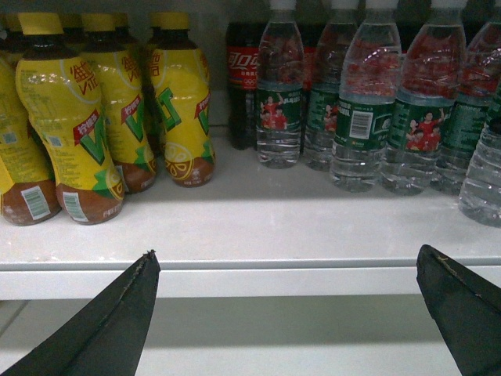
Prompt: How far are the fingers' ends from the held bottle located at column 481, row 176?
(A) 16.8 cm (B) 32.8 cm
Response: (B) 32.8 cm

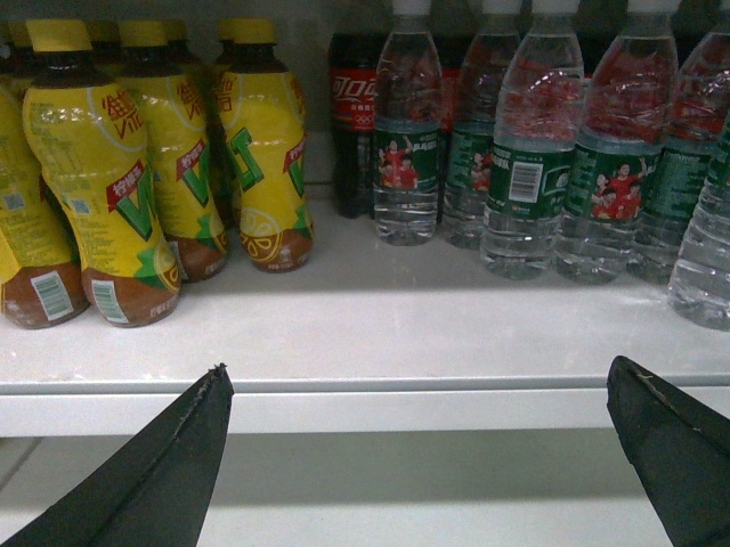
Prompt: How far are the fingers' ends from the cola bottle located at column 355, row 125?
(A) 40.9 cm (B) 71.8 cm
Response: (A) 40.9 cm

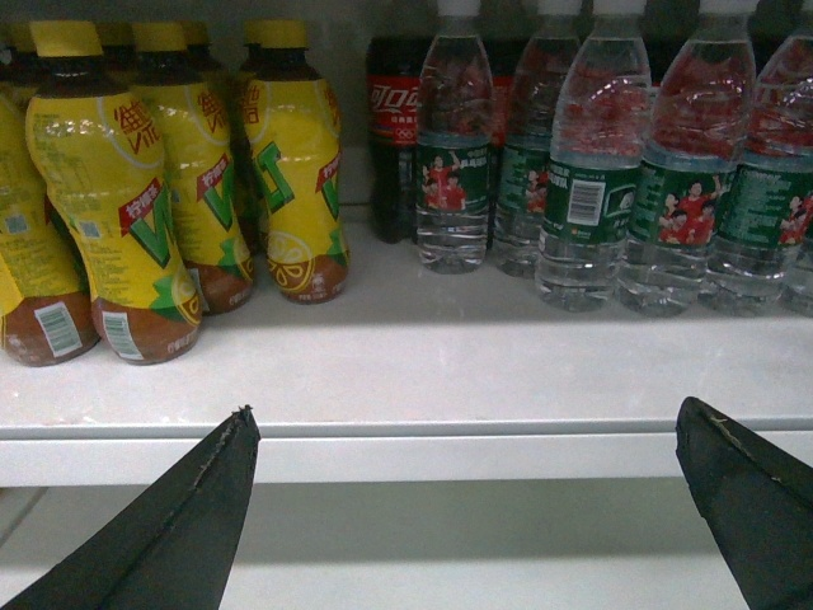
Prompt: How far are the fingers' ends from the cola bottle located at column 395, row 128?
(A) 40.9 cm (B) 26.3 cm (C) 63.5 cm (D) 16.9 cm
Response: (A) 40.9 cm

